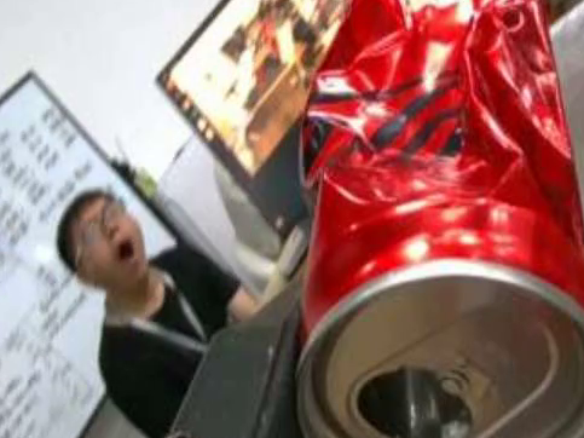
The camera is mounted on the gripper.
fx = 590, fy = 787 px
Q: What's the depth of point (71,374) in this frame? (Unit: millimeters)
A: Somewhere near 2433 mm.
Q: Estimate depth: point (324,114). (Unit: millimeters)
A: Its depth is about 120 mm.
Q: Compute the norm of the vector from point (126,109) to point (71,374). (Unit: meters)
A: Just about 1.05 m.
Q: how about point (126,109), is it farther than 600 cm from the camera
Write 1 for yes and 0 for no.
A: 0
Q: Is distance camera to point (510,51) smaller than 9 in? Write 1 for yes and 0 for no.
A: 1
